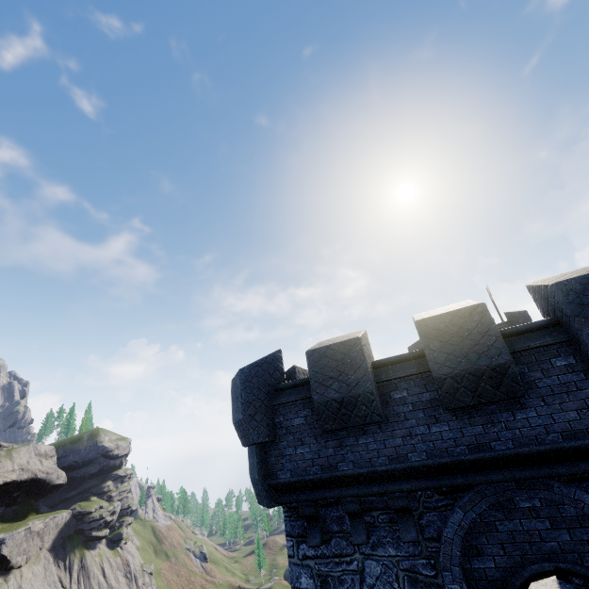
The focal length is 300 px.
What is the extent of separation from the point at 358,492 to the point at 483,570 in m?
2.90

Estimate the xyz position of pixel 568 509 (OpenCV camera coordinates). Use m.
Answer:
(5.33, 4.20, 5.86)

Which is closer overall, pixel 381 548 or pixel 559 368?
pixel 559 368

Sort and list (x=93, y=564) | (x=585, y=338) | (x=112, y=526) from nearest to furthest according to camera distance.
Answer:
(x=585, y=338)
(x=93, y=564)
(x=112, y=526)

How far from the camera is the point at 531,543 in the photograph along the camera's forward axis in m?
5.91

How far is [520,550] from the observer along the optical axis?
593 cm

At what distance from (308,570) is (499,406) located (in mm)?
5259

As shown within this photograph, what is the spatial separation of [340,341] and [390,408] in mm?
1754

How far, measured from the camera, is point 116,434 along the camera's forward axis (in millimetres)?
79275

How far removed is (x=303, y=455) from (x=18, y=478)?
241 feet

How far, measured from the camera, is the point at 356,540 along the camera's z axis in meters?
6.11

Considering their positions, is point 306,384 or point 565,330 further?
point 306,384

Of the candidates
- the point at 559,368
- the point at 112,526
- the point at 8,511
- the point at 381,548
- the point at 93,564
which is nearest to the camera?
the point at 559,368

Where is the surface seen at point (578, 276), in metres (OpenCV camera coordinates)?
(5.16, -0.31, 5.52)

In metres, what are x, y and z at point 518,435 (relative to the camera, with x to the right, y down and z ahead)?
(4.03, 2.56, 5.42)

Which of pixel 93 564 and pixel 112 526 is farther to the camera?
pixel 112 526

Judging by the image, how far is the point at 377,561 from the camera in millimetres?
5987

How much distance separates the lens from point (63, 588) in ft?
176

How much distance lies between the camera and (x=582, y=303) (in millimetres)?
5324

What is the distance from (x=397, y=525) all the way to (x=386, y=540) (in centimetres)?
36

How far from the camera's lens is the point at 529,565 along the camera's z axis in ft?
18.9

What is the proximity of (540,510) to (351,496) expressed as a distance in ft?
12.2

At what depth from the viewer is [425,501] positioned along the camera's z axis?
6.01m
